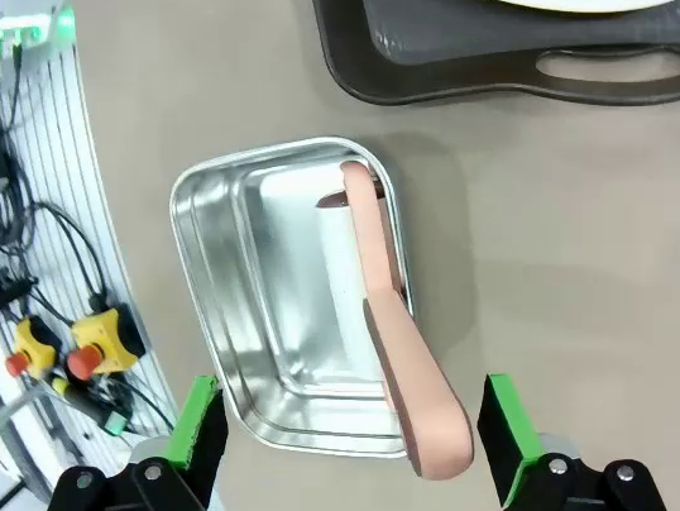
Quick one: depth of the spot at pixel (661, 63)? Tell me briefly.
=> Maybe 0.182 m.
How far is it from the pan seen at (215, 208) over to the spot at pixel (159, 211)? Tell me briefly.
=> Estimated: 0.073 m.
Could you check which is nearer to the camera, the spot at pixel (159, 211) or the pan seen at (215, 208)? Answer in a sentence.
=> The pan seen at (215, 208) is the nearer one.
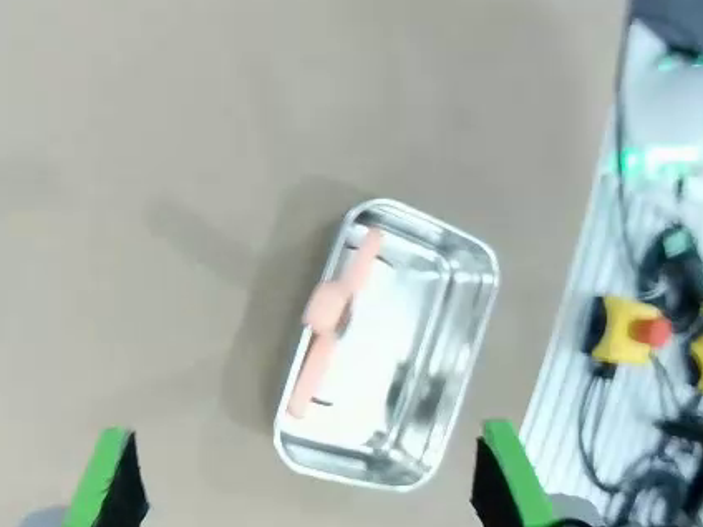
Quick one: depth of the pan seen at (392, 347)? Tell me briefly.
=> Maybe 0.452 m.
How far is it from the pan seen at (392, 347) over to the spot at pixel (435, 27)? Tell me briefly.
=> Estimated: 0.257 m.
Could you check which is nearer to the camera, the spot at pixel (85, 441) or the spot at pixel (435, 27)? Answer in a sentence.
=> The spot at pixel (85, 441) is the nearer one.
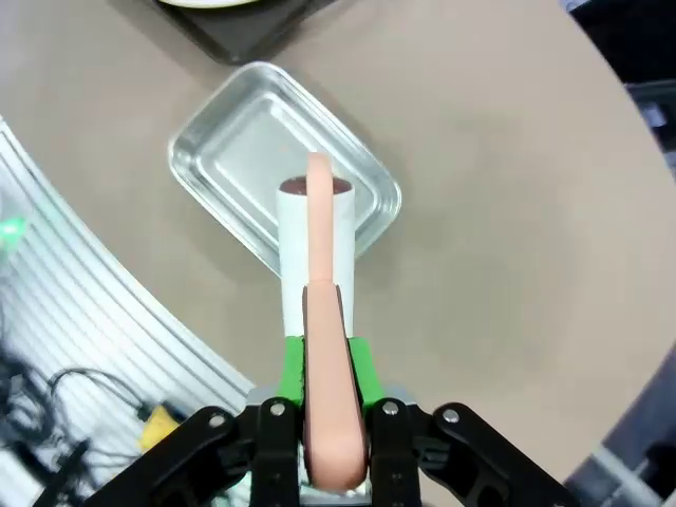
Quick one: depth of the cleaning roller seen at (294, 254)? Tell me briefly.
=> Maybe 0.193 m.
How far is it from the cleaning roller seen at (294, 254) over to the small steel pan seen at (238, 148)? Tell me briefly.
=> Estimated: 0.200 m.
Could you check which is nearer to the camera, the spot at pixel (314, 206) or the small steel pan seen at (238, 148)? Answer in a sentence.
=> The spot at pixel (314, 206) is the nearer one.
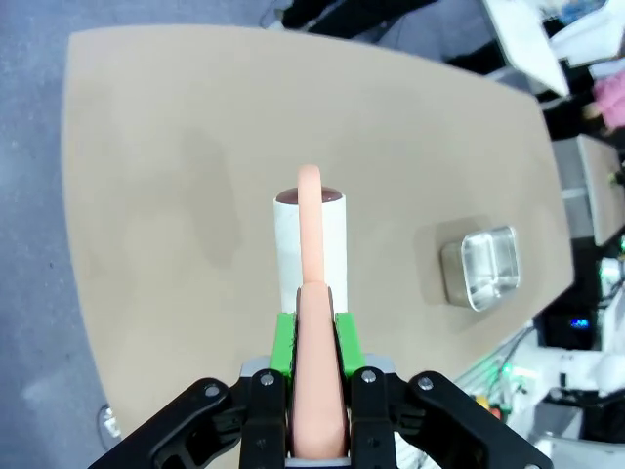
Quick one: depth of the lint roller seen at (310, 249)? Tell me briefly.
=> Maybe 0.165 m.
How far is it from the spot at pixel (148, 319) over to the lint roller seen at (310, 249)? Tell me briefly.
=> Estimated: 0.260 m.
Could you check which is nearer to the camera, the spot at pixel (195, 117) or the spot at pixel (416, 266)? Answer in a sentence.
=> The spot at pixel (195, 117) is the nearer one.
